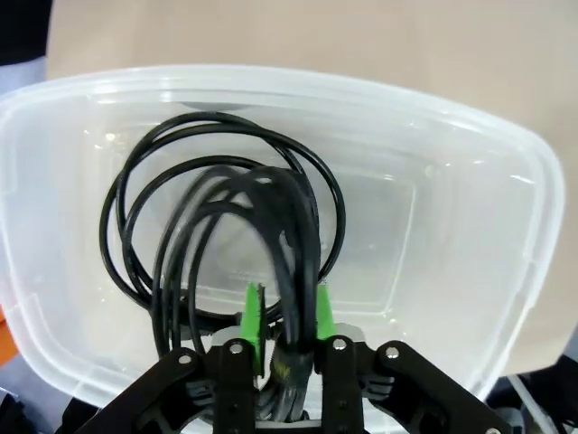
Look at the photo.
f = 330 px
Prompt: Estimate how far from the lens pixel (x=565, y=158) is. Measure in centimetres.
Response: around 22.3 centimetres

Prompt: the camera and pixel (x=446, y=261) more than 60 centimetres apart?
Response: no

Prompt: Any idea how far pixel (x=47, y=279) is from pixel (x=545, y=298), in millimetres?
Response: around 470 millimetres

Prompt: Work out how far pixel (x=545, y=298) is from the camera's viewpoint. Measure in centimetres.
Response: around 27.0 centimetres

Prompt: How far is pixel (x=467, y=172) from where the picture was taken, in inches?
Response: around 8.6 inches

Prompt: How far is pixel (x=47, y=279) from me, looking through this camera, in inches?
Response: around 8.0 inches

